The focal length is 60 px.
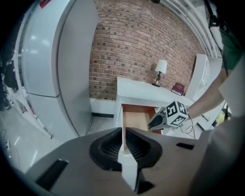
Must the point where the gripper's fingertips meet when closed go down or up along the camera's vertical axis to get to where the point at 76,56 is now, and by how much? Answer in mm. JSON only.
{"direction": "up", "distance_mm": 380}

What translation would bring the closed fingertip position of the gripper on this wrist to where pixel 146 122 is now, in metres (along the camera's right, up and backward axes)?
(0.196, -0.157, -0.347)

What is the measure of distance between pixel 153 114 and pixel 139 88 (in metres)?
0.251

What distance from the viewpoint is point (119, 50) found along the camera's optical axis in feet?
2.015

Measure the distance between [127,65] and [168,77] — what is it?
786 millimetres

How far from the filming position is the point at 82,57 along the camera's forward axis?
0.409m

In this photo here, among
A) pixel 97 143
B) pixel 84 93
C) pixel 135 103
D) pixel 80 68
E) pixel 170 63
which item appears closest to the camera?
pixel 97 143

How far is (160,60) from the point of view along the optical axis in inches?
24.60

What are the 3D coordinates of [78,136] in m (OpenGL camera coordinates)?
(-0.461, -0.394, -0.433)

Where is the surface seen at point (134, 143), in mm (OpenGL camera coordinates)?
(18, -69, -74)

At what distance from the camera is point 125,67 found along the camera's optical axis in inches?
28.93

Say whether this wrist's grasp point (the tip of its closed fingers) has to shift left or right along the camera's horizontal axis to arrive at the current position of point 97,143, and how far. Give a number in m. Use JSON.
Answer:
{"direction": "left", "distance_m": 0.037}

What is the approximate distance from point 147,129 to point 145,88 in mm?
349

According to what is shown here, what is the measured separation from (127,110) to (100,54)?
749 mm

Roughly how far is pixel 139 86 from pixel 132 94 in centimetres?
25.0

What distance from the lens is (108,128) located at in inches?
33.25

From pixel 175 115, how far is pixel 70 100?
0.618m

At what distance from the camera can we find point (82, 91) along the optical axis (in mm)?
555

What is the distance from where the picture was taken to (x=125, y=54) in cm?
65.0

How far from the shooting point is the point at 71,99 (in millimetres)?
361

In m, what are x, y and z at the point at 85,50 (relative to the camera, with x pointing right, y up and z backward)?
(-0.373, 0.474, -0.416)

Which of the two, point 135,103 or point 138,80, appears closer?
point 135,103

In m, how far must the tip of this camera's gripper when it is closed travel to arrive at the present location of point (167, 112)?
0.196

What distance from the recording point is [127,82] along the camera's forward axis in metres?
0.523

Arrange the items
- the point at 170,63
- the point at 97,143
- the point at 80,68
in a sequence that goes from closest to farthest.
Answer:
the point at 97,143 < the point at 80,68 < the point at 170,63

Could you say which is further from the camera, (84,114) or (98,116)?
(98,116)

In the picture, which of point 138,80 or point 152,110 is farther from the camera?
point 138,80
